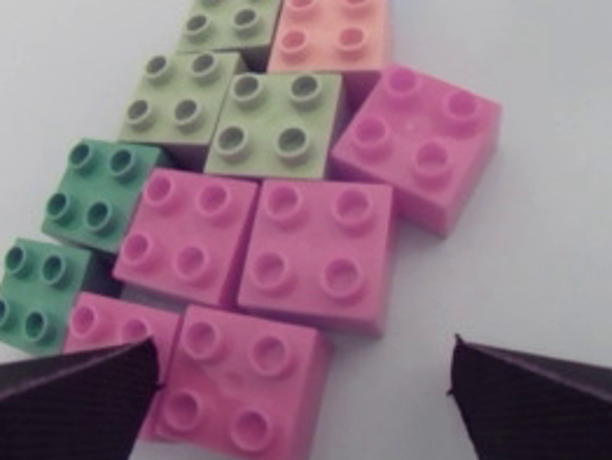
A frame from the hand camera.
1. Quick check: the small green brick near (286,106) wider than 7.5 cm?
No.
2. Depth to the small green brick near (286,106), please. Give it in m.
0.134 m.
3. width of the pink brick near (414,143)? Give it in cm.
3.2 cm.
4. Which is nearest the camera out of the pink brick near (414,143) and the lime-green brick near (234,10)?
The pink brick.
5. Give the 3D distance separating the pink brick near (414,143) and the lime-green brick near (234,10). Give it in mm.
73 mm.
